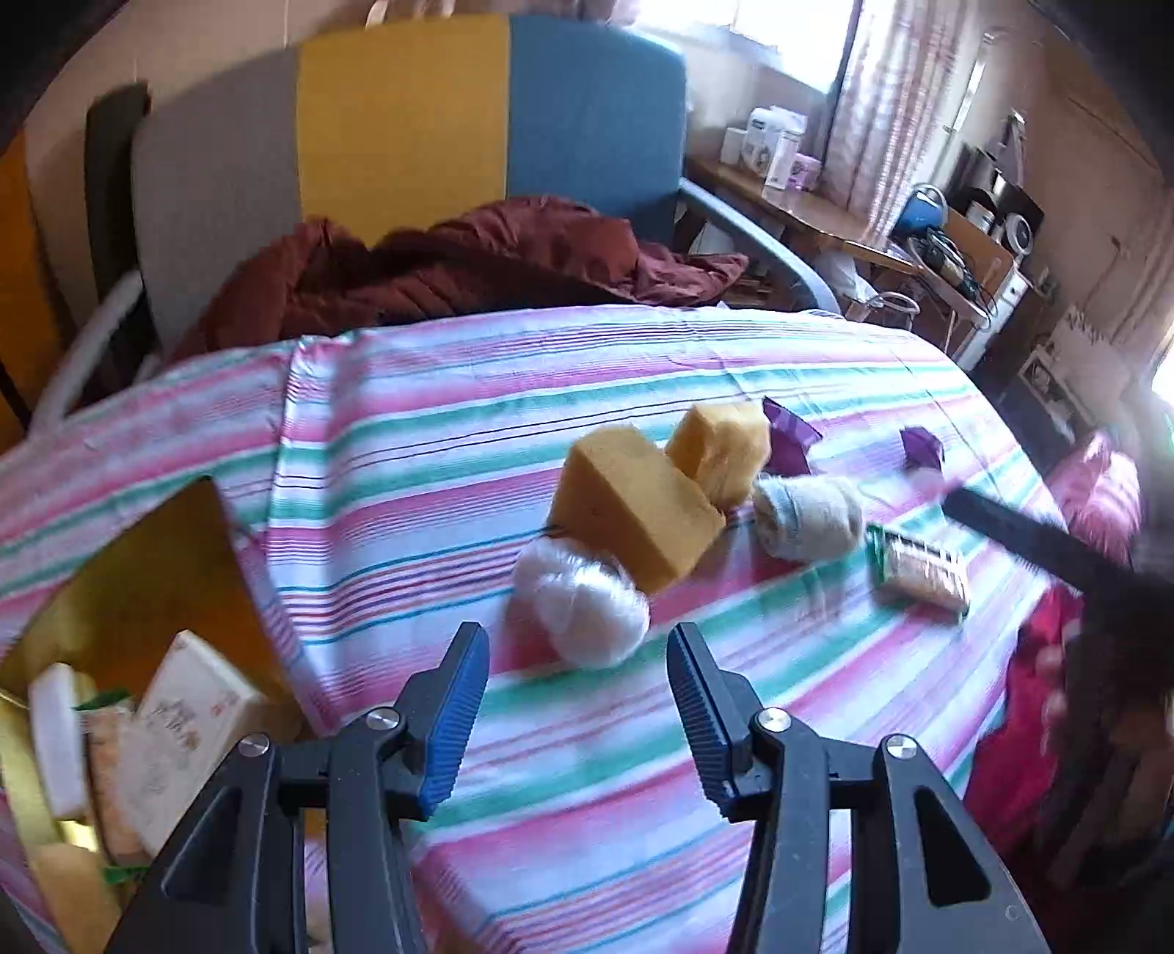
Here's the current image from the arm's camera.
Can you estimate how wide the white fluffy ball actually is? 4.3 centimetres
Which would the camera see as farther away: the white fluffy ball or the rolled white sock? the rolled white sock
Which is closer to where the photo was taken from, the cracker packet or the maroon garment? the cracker packet
